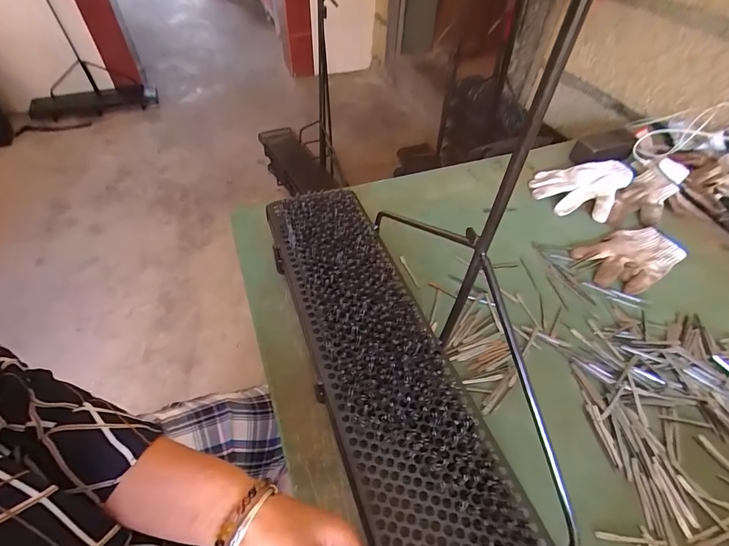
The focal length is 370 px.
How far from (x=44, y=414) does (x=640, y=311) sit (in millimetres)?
716

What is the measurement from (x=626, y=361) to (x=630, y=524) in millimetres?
200

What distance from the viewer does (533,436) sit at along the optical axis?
440mm

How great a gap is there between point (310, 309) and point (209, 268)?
1055 millimetres

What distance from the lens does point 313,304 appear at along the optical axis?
45.5cm

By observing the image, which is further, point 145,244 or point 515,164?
point 145,244

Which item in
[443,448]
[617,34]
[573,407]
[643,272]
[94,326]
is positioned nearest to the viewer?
[443,448]

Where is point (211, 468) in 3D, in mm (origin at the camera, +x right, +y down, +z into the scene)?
(-116, 148, 280)

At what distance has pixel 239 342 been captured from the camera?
1.19m

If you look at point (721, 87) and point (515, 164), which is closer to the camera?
point (515, 164)

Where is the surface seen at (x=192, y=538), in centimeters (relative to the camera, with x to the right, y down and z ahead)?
(-12.5, 19.3, 27.0)

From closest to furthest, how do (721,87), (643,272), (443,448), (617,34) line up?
1. (443,448)
2. (643,272)
3. (721,87)
4. (617,34)

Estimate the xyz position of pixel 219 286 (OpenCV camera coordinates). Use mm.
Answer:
(-520, 47, 1333)

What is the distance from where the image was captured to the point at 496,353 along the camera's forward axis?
502mm

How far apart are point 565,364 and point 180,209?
5.315ft

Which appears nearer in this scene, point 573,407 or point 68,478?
point 68,478

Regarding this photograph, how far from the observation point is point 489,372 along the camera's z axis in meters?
0.48

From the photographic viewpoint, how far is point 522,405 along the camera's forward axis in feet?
1.51

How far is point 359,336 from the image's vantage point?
1.389 ft

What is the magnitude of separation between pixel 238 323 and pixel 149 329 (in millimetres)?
341

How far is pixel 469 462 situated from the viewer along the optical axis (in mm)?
341

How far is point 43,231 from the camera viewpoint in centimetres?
162.3

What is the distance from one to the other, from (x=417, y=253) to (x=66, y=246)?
1649 millimetres
